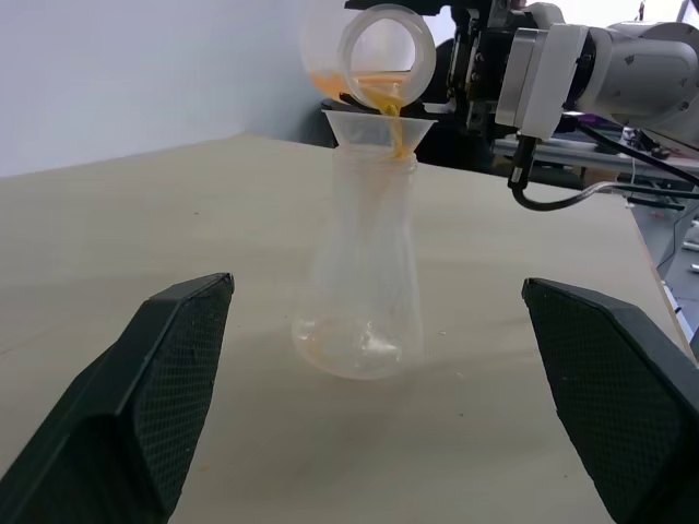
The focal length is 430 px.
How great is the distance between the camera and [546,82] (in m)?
0.23

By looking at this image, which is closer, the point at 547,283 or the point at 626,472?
the point at 626,472

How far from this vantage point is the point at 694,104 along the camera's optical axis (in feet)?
0.89

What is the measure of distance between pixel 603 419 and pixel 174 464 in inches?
2.81

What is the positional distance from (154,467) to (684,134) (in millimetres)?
357

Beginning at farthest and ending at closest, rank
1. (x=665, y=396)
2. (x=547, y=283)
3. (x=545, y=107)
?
(x=545, y=107)
(x=547, y=283)
(x=665, y=396)

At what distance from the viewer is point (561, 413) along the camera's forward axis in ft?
0.28

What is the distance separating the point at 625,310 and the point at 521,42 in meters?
0.20

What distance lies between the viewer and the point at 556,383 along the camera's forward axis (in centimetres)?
8.8

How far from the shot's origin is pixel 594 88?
263 mm

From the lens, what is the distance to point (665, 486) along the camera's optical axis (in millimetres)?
61

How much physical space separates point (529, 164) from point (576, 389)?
215mm

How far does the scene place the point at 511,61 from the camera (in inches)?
9.07

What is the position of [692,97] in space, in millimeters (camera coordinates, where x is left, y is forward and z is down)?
(-218, 269, -106)

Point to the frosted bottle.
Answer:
(360, 284)

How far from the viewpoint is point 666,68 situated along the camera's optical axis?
0.26 m

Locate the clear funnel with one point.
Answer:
[379, 129]

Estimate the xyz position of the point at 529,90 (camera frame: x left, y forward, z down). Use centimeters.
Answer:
(-9.9, 23.5, -9.6)

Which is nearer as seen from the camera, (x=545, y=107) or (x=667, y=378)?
(x=667, y=378)
